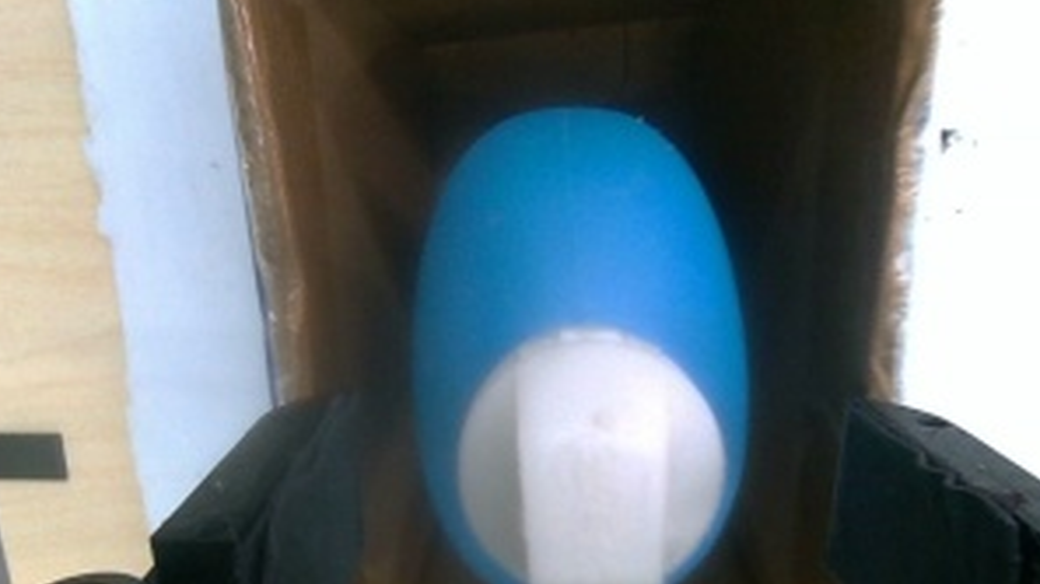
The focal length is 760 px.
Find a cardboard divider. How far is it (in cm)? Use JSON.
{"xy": [761, 64], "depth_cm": 16.4}
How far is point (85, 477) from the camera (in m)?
0.32
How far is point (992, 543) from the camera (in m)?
0.07
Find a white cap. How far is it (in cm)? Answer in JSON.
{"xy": [593, 442], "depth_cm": 8.5}
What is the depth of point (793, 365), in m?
0.14
